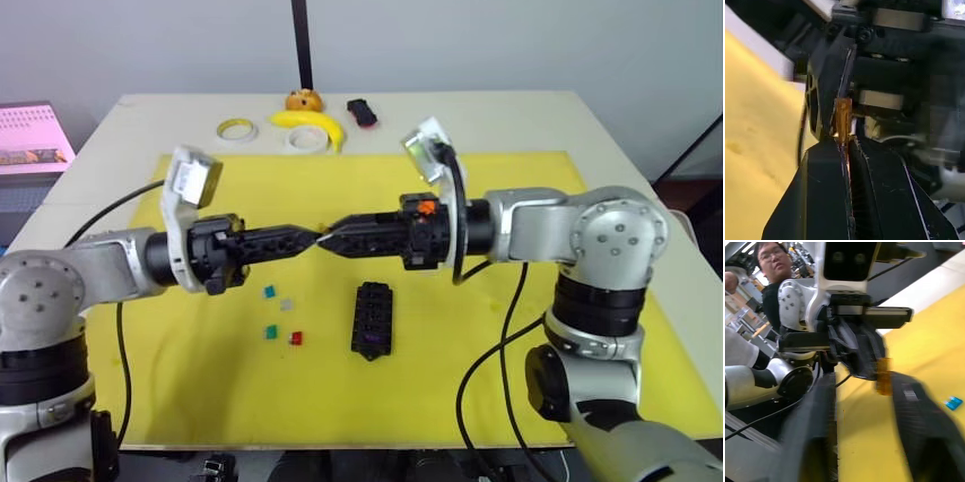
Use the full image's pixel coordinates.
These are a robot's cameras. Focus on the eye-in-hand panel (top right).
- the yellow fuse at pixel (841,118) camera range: 4.1 in
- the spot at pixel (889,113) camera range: 6.9 in
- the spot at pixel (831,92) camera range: 5.4 in
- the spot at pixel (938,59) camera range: 6.1 in
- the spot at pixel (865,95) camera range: 7.0 in
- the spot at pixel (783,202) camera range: 2.7 in
